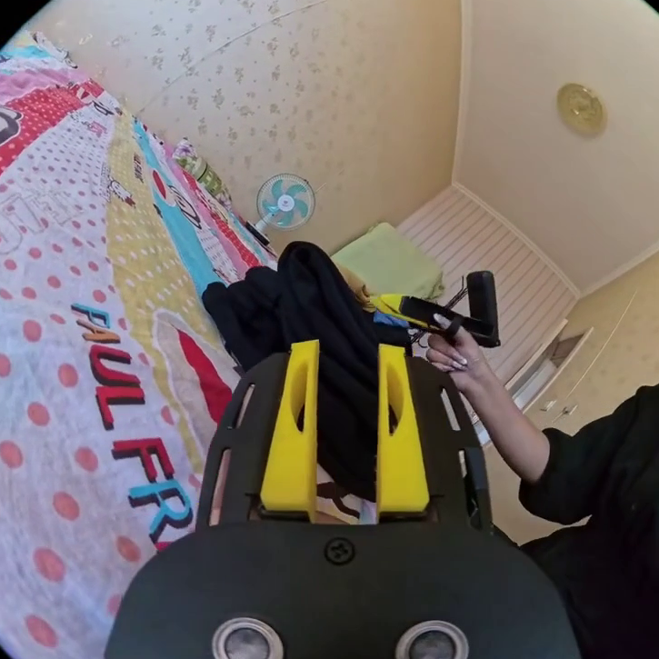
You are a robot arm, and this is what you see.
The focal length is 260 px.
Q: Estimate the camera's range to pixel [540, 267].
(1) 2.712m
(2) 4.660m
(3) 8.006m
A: (1)
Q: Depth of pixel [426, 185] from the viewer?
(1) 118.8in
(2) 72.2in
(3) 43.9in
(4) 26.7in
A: (1)
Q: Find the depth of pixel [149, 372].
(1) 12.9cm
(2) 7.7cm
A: (1)
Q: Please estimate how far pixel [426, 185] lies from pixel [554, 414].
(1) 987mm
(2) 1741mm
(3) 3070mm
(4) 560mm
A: (3)
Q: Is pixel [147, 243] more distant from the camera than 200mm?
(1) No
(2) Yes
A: (2)
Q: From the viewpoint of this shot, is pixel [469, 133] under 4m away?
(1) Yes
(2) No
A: (1)
